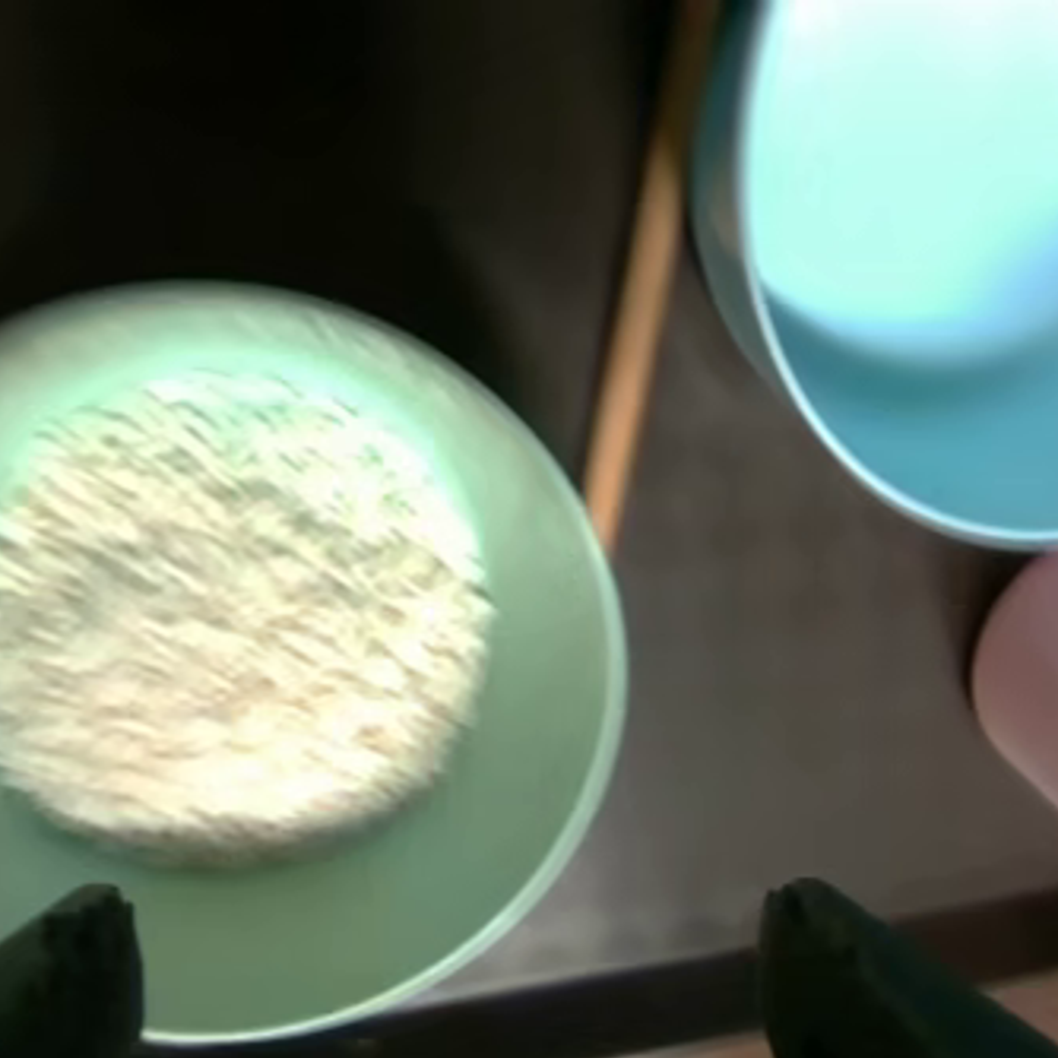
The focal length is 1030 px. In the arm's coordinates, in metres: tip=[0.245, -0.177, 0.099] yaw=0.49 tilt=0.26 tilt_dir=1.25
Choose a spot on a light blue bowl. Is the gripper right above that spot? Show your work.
Light blue bowl: at (1050, 448)
Spot straight below the gripper: (333, 600)
Offset right in the picture ≈ 0.123 m
Offset up in the picture ≈ 0.032 m
Picture right, in the arm's axes = (cos(yaw), sin(yaw)) = (cos(0.49), sin(0.49)) = (0.882, 0.471)
Picture up, in the arm's axes = (-sin(yaw), cos(yaw)) = (-0.471, 0.882)
Move = offset right * picture right + offset up * picture up = 0.123 * (0.882, 0.471) + 0.032 * (-0.471, 0.882) = (0.093, 0.086) m
Goal = tip + move = (0.245, -0.177) + (0.093, 0.086) = (0.338, -0.091) m
Distance to move = sqrt(0.093^2 + 0.086^2) = 0.127 m
Lined up (within 0.02 m)? 0.127 >= 0.02, so no
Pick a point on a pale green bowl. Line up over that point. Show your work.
Pale green bowl: at (296, 945)
Spot straight below the gripper: (333, 600)
Offset right in the picture ≈ -0.011 m
Offset up in the picture ≈ -0.052 m
Picture right, in the arm's axes = (cos(yaw), sin(yaw)) = (cos(0.49), sin(0.49)) = (0.882, 0.471)
Picture up, in the arm's axes = (-sin(yaw), cos(yaw)) = (-0.471, 0.882)
Move = offset right * picture right + offset up * picture up = -0.011 * (0.882, 0.471) + (-0.052) * (-0.471, 0.882) = (0.015, -0.051) m
Goal = tip + move = (0.245, -0.177) + (0.015, -0.051) = (0.260, -0.228) m
Distance to move = sqrt(0.015^2 + (-0.051)^2) = 0.053 m
Already lined up (within 0.02 m)? 0.053 >= 0.02, so no
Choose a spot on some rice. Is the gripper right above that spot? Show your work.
Rice: at (220, 622)
Spot straight below the gripper: (333, 600)
Offset right in the picture ≈ -0.022 m
Offset up in the picture ≈ -0.003 m
Picture right, in the arm's axes = (cos(yaw), sin(yaw)) = (cos(0.49), sin(0.49)) = (0.882, 0.471)
Picture up, in the arm's axes = (-sin(yaw), cos(yaw)) = (-0.471, 0.882)
Move = offset right * picture right + offset up * picture up = -0.022 * (0.882, 0.471) + (-0.003) * (-0.471, 0.882) = (-0.018, -0.013) m
Goal = tip + move = (0.245, -0.177) + (-0.018, -0.013) = (0.227, -0.190) m
Distance to move = sqrt((-0.018)^2 + (-0.013)^2) = 0.022 m
Lined up (within 0.02 m)? 0.022 >= 0.02, so no
